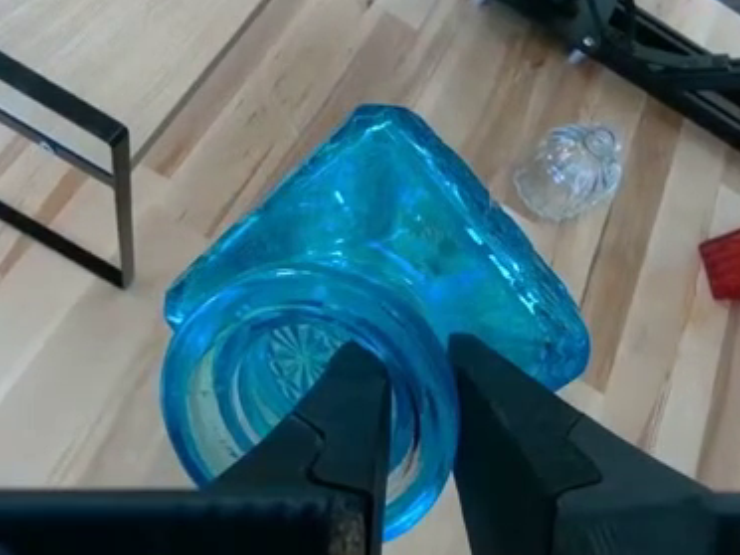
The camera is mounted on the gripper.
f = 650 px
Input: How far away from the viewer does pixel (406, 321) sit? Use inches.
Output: It's about 4.1 inches away.
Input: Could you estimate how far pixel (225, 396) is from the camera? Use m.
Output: It's 0.115 meters away.
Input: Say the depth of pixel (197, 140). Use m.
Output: That's 0.464 meters.
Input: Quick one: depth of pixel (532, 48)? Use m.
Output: Looks like 0.595 meters.
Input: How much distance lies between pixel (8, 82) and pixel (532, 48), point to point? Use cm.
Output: That's roughly 47.3 centimeters.
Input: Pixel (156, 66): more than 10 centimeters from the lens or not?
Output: yes
